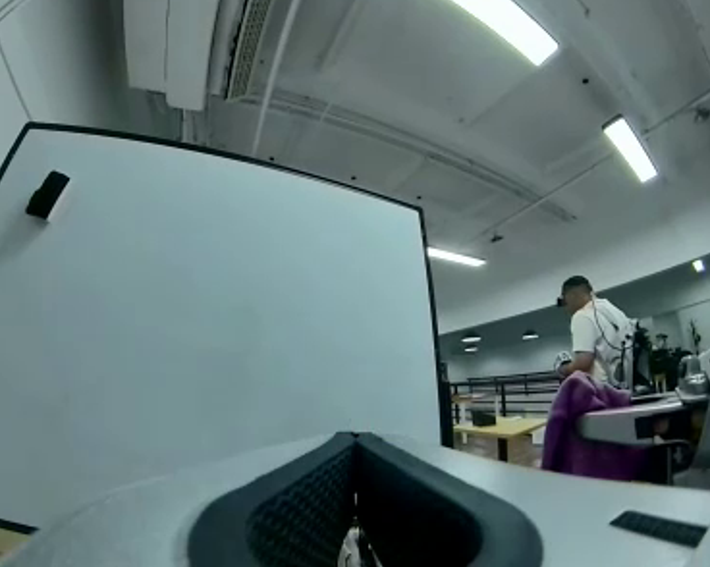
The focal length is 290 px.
### What's the distance from my viewpoint to the spot at (423, 145), in centimetres? Return JSON.
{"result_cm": 271}

### How far away from the viewer does the spot at (525, 303) sit, in centimetres? Return JSON.
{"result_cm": 454}

### Which one is closer up, the spot at (402, 197) or the spot at (273, 157)? Return JSON.
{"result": "spot at (273, 157)"}

